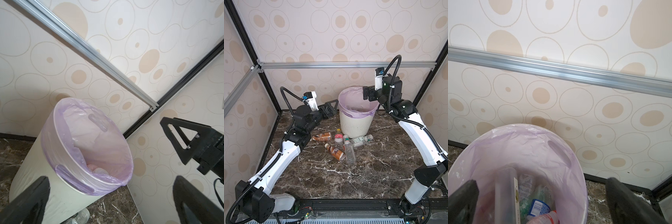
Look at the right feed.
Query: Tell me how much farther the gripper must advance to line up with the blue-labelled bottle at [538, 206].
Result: That'd be 0.154 metres.
